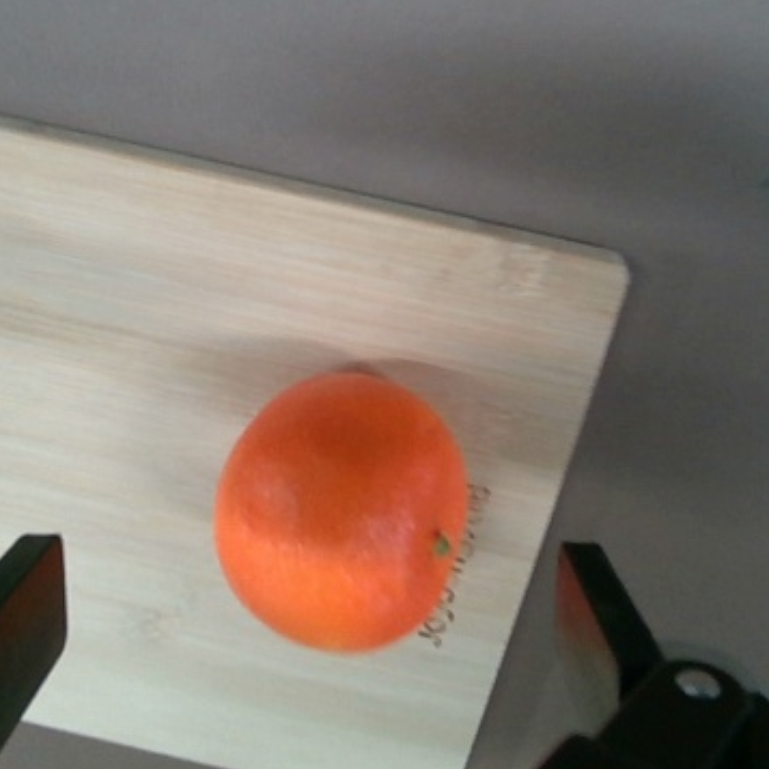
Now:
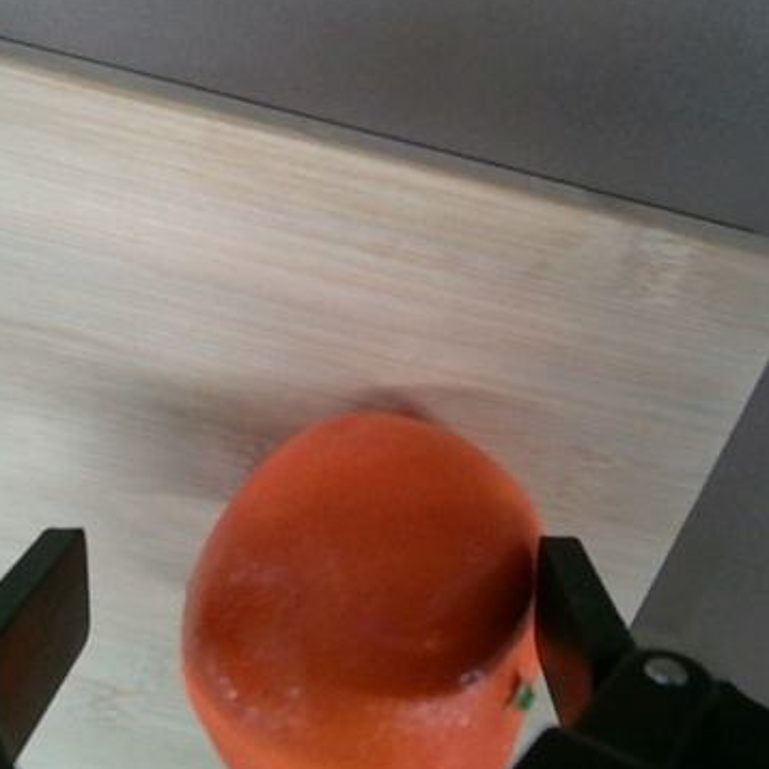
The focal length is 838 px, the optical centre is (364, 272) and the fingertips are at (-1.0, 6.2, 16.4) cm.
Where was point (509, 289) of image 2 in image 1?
[425, 289]
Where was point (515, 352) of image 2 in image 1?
[435, 333]
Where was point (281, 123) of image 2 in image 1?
[267, 181]
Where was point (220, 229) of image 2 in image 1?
[229, 253]
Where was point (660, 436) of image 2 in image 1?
[542, 393]
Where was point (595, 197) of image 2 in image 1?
[480, 223]
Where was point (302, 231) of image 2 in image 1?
[284, 253]
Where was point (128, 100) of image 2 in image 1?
[167, 169]
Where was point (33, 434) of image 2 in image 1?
[101, 407]
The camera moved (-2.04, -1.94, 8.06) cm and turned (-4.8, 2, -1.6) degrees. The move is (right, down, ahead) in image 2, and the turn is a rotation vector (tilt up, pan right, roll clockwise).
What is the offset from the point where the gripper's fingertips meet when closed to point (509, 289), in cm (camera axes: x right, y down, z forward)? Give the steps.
Match in image 1: (425, 289)
Lens distortion: small
Corrected for the turn = (425, 289) rotated by (4.8, -2, 1.6) degrees = (396, 220)
Shift in x = 396 − 509 = -113 px
Pixels from centre = 396 − 364 = 32 px
Depth = (focal length × move right − pixels from centre × move ahead) ÷ shift = (838 × (-2.04) − 32 × 8.06) ÷ (-113) = (-1709.52 − 257.92) ÷ (-113) = -1967.44 ÷ (-113) = 17.4 cm
Right of the camera = (x − centre x) × depth ÷ focal length = (509 − 364) × 17.4 ÷ 838 = 3.0 cm
Down from the camera = (y − centre y) × depth ÷ focal length = (289 − 272) × 17.4 ÷ 838 = 0.4 cm
From the fingertips = (right, down, depth) − fingertips = (3.0, 0.4, 17.4) − (-1.0, 6.2, 16.4) = (4.0, -5.8, 1.0) cm
Between the fingers? no
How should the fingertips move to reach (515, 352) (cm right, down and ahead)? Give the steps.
Match in image 1: (435, 333)
Lens distortion: small
Corrected for the turn = (435, 333) rotated by (4.8, -2, 1.6) degrees = (405, 264)
Shift in x = 405 − 515 = -110 px
Pixels from centre = 405 − 364 = 41 px
Depth = (focal length × move right − pixels from centre × move ahead) ÷ shift = (838 × (-2.04) − 41 × 8.06) ÷ (-110) = (-1709.52 − 330.46) ÷ (-110) = -2039.98 ÷ (-110) = 18.5 cm
Right of the camera = (x − centre x) × depth ÷ focal length = (515 − 364) × 18.5 ÷ 838 = 3.3 cm
Down from the camera = (y − centre y) × depth ÷ focal length = (352 − 272) × 18.5 ÷ 838 = 1.8 cm
From the fingertips = (right, down, depth) − fingertips = (3.3, 1.8, 18.5) − (-1.0, 6.2, 16.4) = (4.3, -4.4, 2.1) cm
Between the fingers? no
